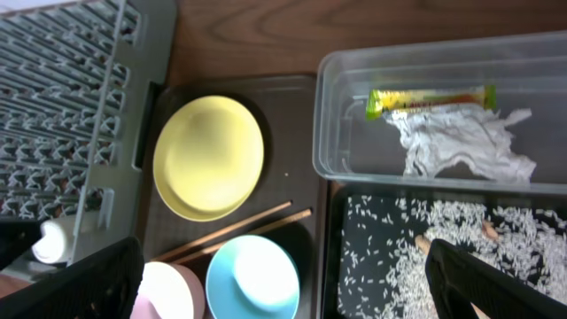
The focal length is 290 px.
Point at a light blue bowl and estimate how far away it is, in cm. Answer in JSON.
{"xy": [236, 280], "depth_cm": 38.9}
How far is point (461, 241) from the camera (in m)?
0.316
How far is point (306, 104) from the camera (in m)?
0.404
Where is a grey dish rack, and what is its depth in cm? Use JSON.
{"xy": [85, 48], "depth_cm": 47.7}
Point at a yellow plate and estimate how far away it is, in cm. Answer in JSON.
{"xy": [209, 147], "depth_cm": 44.1}
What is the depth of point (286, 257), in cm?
33.8
